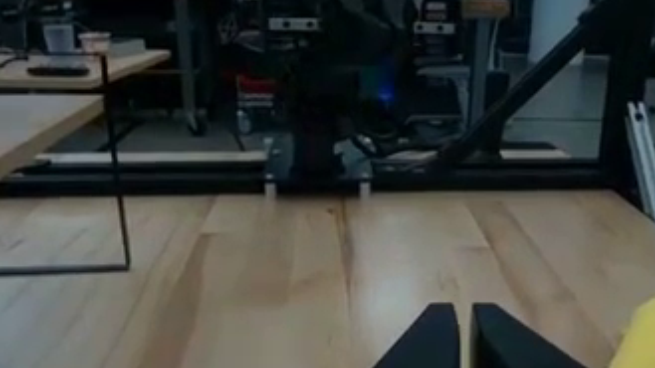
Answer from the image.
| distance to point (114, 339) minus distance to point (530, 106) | -2.326 m |
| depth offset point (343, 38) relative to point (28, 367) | 0.131 m |
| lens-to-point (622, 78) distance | 0.711 m |
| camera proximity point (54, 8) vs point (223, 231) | point (223, 231) |
